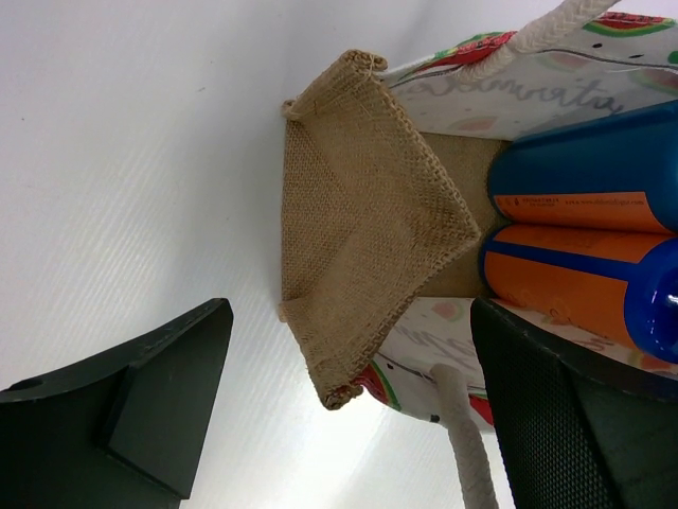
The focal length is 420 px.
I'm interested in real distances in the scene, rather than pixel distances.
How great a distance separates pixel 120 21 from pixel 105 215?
0.366 ft

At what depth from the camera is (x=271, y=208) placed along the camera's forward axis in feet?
0.866

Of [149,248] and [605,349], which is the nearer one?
[605,349]

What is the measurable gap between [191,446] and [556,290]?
0.192 metres

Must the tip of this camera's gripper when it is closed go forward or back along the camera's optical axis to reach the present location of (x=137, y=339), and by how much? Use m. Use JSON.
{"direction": "back", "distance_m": 0.046}

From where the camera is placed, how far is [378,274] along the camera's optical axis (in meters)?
0.166

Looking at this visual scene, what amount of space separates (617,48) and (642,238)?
8.5 cm

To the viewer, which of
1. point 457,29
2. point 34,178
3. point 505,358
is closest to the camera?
point 505,358

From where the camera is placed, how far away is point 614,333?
0.188m

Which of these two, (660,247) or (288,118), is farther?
(288,118)

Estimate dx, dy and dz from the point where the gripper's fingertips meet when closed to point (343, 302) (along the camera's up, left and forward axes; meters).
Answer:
(-0.002, 0.001, 0.032)

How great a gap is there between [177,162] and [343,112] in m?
0.138

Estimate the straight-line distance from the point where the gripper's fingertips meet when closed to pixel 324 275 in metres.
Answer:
0.093

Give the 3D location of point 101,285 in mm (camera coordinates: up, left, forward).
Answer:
(-18, 147, 247)

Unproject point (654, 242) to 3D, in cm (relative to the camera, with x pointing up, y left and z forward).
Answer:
(0.6, -13.6, 18.0)

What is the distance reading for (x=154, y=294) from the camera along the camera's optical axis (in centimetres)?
25.4

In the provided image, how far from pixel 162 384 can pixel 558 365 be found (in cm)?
8.9

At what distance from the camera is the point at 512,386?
11.2 cm

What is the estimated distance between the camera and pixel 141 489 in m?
0.088

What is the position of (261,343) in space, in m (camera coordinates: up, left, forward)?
(-0.058, 0.055, 0.272)

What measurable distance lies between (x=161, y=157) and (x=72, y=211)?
0.060m

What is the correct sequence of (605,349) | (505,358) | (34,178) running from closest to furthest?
(505,358)
(605,349)
(34,178)

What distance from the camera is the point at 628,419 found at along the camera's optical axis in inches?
2.55

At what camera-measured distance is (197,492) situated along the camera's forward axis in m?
0.274

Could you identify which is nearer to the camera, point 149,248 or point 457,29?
point 149,248

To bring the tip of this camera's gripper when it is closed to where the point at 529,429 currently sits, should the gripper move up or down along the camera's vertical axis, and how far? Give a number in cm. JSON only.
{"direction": "down", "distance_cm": 2.4}

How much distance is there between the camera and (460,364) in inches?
7.34
